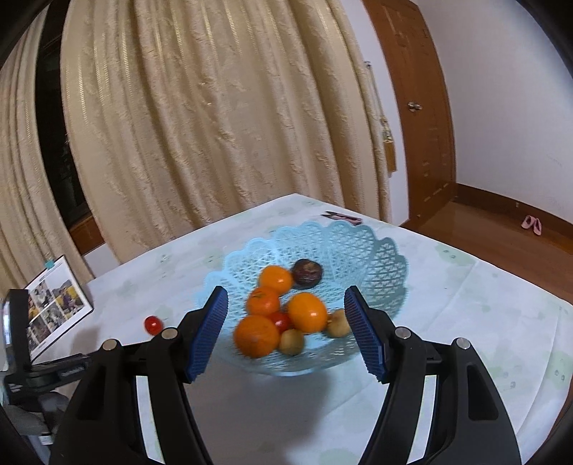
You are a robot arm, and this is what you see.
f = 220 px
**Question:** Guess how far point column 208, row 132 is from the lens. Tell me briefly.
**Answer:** 64.0 centimeters or so.

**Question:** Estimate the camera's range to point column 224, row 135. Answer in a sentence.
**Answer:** It's about 61.1 centimeters away.

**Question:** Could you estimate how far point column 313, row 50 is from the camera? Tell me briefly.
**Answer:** 66.3 centimeters.

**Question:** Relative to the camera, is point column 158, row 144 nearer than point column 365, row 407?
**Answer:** No.

